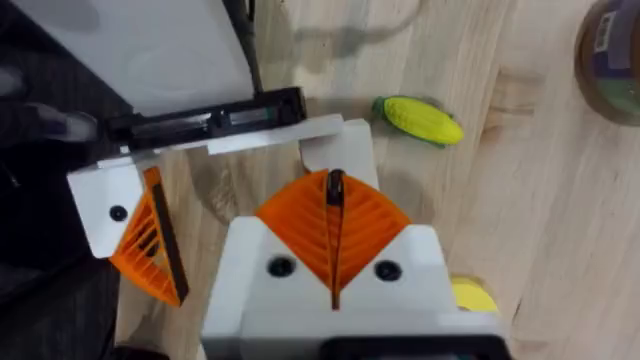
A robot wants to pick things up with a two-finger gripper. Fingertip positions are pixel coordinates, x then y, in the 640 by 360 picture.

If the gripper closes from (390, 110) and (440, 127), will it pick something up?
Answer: No

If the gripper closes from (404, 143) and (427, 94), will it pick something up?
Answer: Yes

